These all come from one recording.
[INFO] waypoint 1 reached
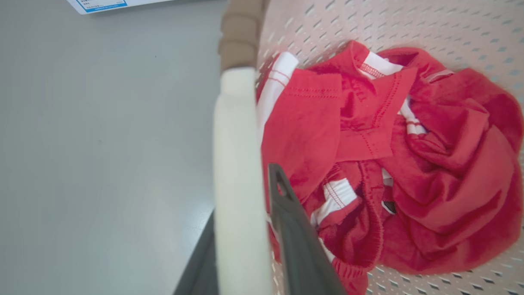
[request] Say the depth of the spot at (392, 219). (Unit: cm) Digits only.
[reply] 18.9
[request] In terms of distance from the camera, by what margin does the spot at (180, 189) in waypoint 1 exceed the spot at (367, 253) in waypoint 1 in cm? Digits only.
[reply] 3.5
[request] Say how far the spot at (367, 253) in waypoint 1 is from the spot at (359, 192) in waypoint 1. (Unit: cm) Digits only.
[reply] 4.4
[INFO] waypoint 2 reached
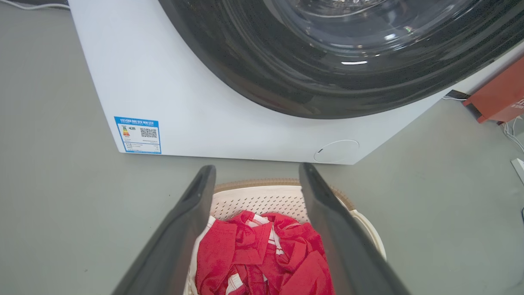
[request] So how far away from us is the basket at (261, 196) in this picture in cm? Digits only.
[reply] 38.9
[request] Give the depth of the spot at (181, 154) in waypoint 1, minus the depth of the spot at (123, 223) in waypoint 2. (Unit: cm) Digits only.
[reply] -21.0
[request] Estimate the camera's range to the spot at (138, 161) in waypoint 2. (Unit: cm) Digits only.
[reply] 46.4
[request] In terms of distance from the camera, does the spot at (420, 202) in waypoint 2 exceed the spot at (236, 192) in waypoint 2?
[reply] yes
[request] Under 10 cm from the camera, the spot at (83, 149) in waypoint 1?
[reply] no
